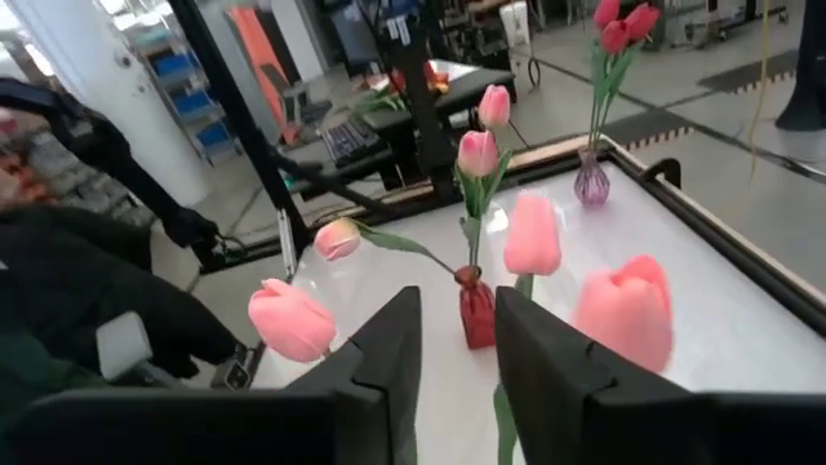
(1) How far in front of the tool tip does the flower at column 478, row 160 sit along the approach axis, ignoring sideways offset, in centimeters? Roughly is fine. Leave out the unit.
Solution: 27
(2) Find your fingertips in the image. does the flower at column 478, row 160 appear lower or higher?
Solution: higher
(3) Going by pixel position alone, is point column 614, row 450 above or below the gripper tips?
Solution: below
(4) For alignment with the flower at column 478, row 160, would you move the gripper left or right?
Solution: right
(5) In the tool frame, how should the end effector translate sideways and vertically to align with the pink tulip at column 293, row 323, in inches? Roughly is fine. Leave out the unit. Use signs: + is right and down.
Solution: [-3, 2]
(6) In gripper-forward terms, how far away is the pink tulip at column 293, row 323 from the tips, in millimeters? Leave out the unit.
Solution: 81
